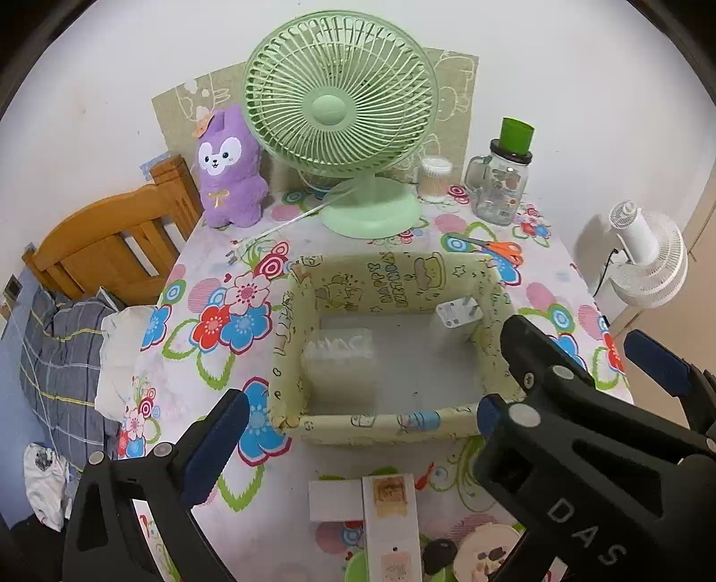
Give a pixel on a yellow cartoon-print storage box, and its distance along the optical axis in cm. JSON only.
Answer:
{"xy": [287, 340], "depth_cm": 20.9}

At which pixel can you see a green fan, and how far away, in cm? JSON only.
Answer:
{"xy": [340, 108], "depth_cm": 21.1}

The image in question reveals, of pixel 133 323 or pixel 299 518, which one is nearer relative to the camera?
pixel 299 518

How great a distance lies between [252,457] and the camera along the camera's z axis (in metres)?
0.238

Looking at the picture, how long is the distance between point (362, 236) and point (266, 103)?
0.243m

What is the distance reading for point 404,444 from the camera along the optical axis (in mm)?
244

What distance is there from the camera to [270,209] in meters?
0.476

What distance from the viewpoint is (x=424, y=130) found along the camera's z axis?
250mm

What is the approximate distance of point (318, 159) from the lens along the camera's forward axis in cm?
27.6

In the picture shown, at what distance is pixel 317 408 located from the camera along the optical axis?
25.4 cm

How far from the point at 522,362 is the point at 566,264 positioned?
0.434m

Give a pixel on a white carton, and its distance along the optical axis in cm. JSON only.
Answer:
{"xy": [389, 506], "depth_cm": 18.6}

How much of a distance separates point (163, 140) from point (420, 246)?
21.54 inches

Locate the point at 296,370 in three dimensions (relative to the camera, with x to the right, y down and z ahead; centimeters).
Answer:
(-5.2, 4.6, 21.6)

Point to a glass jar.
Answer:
(504, 188)

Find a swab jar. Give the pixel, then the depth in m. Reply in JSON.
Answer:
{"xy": [434, 179], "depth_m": 0.426}

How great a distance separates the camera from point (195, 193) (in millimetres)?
466

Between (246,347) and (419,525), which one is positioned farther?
(246,347)

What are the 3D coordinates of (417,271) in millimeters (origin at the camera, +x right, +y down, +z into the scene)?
(54, -40, 263)

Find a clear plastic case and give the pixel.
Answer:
(340, 354)

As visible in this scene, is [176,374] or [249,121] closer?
[249,121]

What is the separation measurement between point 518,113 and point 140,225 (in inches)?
34.32

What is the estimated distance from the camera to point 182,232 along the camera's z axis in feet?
1.680
